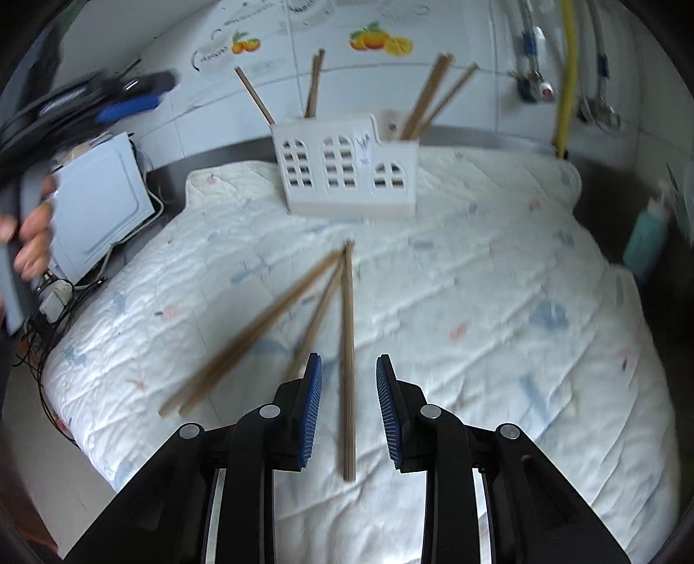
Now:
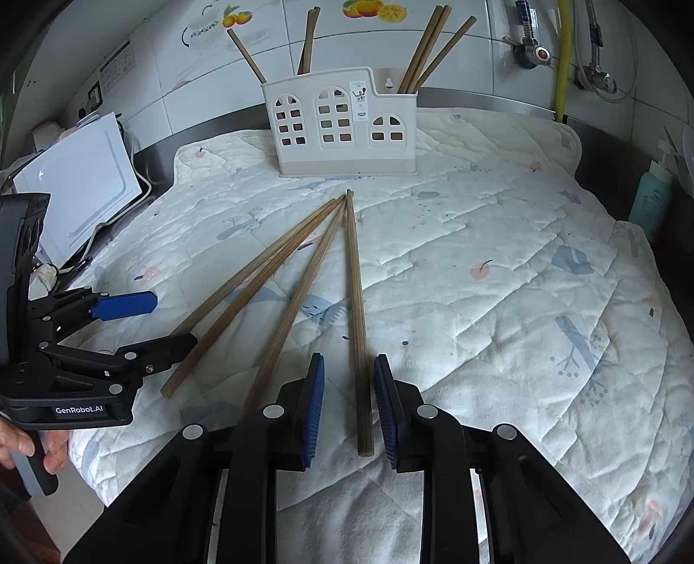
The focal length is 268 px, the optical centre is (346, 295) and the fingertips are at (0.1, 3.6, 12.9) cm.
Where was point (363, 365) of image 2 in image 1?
[350, 414]
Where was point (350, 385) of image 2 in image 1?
[339, 431]
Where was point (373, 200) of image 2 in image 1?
[372, 251]
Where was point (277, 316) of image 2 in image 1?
[285, 368]
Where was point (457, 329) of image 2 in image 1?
[429, 387]
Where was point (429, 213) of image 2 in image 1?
[422, 268]
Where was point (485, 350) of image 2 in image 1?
[450, 406]
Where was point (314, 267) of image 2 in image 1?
[316, 324]
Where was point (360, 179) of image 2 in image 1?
[362, 224]
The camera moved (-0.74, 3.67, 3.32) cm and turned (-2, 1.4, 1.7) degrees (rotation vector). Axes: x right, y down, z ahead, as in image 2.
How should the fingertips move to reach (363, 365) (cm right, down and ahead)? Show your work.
In image 1: (350, 414)
Lens distortion: too large to triangulate
Depth by eye ≈ 12.9 cm
Right of the camera = (x − centre x) × depth ÷ focal length = (363 − 346) × 12.9 ÷ 268 = 0.8 cm
Down from the camera = (y − centre y) × depth ÷ focal length = (365 − 295) × 12.9 ÷ 268 = 3.4 cm
Offset = (right, down, depth) − fingertips = (0.8, 3.4, 12.9) − (0.1, 3.6, 12.9) = (0.7, -0.2, 0.0) cm
Between the fingers? yes
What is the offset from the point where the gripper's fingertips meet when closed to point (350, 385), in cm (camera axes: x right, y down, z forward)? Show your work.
In image 1: (339, 431)
Lens distortion: too large to triangulate
Depth by eye ≈ 12.4 cm
Right of the camera ≈ 0.2 cm
Down from the camera ≈ 4.4 cm
Offset = (right, down, depth) − fingertips = (0.2, 4.4, 12.4) − (0.1, 3.6, 12.9) = (0.1, 0.8, -0.5) cm
Between the fingers? yes
